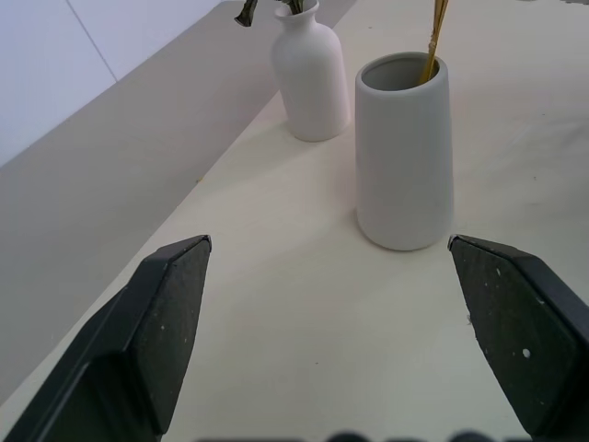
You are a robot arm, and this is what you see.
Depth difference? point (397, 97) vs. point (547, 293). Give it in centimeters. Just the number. 15
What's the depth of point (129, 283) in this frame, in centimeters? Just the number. 7
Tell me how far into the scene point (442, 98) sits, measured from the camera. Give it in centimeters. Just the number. 22
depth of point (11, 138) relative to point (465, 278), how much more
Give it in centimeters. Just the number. 53
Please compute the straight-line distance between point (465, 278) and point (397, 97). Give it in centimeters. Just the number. 15
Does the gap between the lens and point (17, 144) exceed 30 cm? yes
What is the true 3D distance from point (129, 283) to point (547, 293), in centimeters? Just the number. 8
